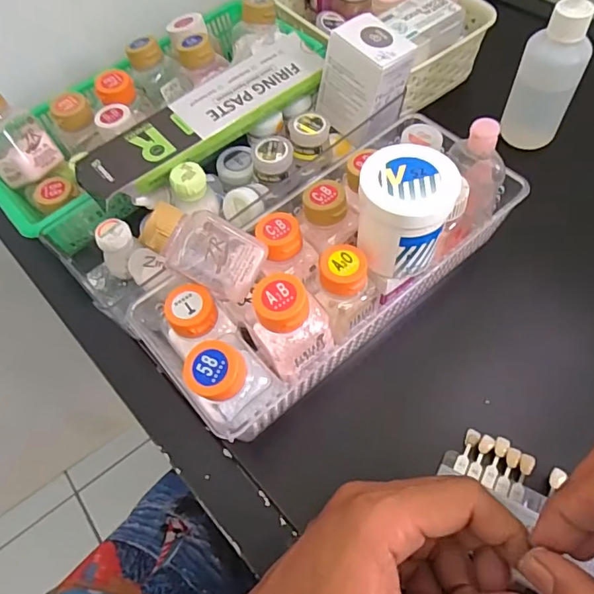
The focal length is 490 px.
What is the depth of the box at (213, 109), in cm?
38.3
